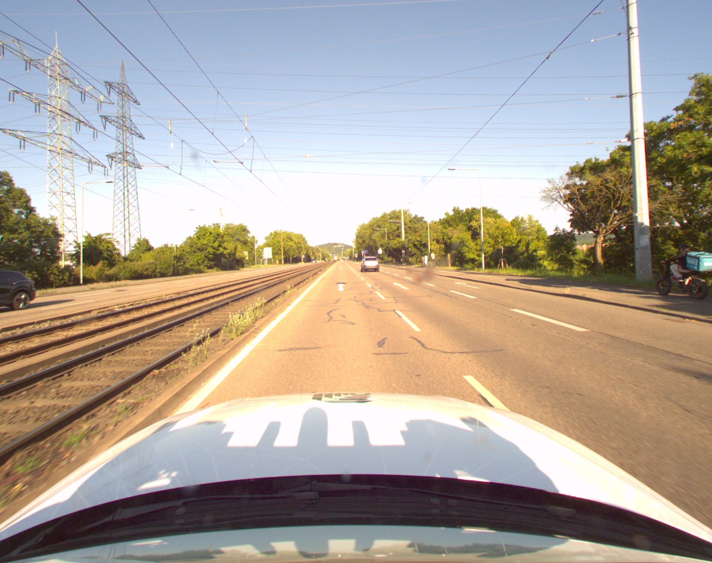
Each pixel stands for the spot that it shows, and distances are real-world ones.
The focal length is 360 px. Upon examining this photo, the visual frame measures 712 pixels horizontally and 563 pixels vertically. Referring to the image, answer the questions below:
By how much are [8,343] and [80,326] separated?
194cm

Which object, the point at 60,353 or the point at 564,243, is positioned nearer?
the point at 60,353

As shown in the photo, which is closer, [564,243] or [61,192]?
[564,243]

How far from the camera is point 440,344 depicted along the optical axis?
633 centimetres

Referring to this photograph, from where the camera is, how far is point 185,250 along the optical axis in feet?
152

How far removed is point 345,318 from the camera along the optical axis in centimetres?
898

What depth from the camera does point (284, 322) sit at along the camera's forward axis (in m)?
8.52

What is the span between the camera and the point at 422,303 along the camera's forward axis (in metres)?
11.8

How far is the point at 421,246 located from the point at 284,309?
43.2m

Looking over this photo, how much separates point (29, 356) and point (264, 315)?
14.4 ft

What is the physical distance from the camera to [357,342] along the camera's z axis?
21.7 ft

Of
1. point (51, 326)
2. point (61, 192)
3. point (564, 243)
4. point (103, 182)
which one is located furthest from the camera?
point (61, 192)

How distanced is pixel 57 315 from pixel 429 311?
1195 cm

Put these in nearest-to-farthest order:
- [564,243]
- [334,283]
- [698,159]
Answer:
[698,159]
[334,283]
[564,243]

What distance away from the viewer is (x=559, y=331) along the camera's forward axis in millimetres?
7449

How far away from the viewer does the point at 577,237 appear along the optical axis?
2442 centimetres

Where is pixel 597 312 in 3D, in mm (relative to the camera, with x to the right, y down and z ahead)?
(6216, 753, 9709)

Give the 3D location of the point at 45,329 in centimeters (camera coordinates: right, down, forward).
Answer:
(-772, 118, 856)

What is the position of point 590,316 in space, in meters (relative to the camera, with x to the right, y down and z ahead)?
(5.68, 0.81, 9.12)

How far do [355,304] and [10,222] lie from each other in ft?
103

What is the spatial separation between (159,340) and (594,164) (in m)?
25.0

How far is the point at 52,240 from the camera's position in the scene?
3336 centimetres

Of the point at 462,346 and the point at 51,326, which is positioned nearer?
the point at 462,346
